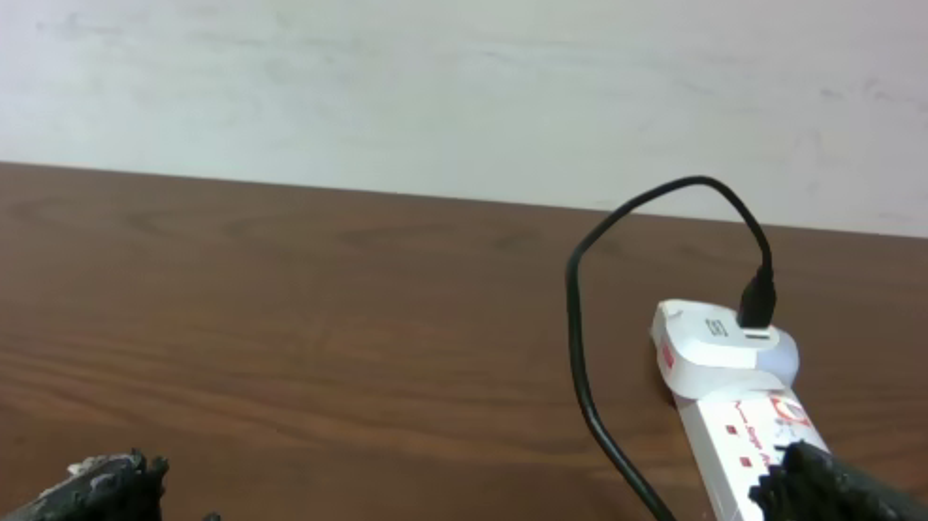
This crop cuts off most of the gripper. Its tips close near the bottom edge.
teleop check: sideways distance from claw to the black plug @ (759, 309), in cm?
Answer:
right by 16.8 cm
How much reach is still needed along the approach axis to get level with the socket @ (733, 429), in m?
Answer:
approximately 0.184 m
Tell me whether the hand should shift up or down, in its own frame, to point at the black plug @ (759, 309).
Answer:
down
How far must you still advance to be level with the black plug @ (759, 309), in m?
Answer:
approximately 0.229 m
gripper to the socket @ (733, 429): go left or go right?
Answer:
right
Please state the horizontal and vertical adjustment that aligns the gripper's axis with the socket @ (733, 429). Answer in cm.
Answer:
right by 14.4 cm and down by 12.6 cm
